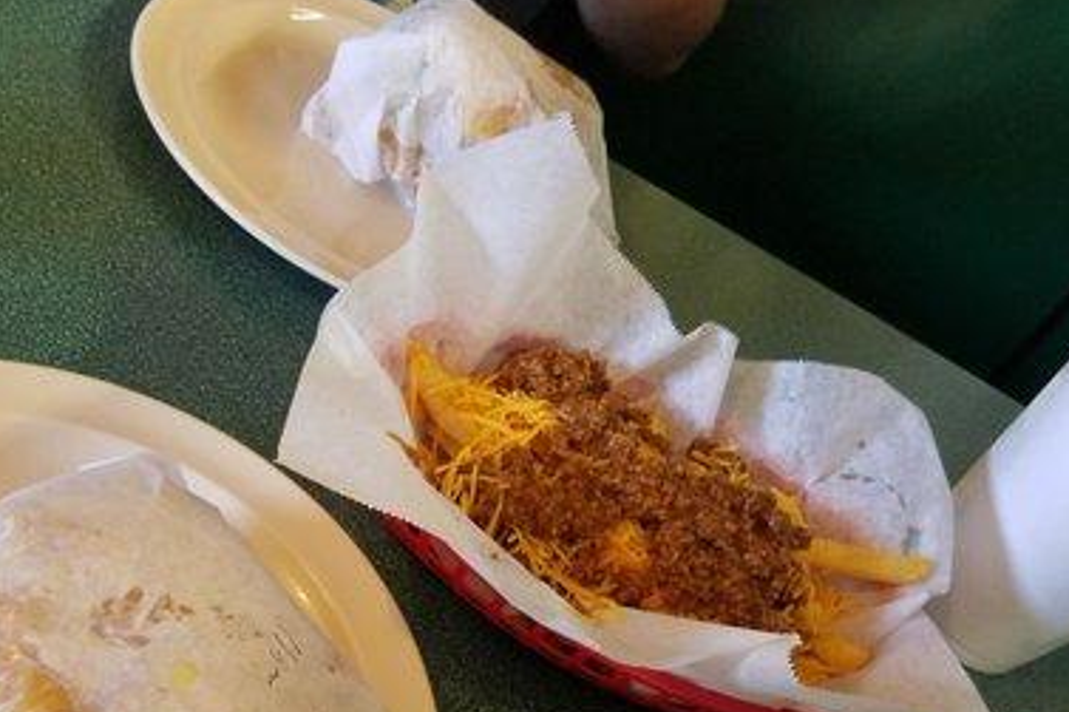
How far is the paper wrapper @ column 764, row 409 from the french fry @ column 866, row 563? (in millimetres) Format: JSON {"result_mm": 77}
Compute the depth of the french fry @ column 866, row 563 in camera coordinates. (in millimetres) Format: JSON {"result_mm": 666}
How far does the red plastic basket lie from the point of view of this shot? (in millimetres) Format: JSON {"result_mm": 602}
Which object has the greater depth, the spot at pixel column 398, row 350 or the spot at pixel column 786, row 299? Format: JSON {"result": "spot at pixel column 786, row 299"}
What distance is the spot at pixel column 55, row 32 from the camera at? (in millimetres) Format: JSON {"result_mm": 762}
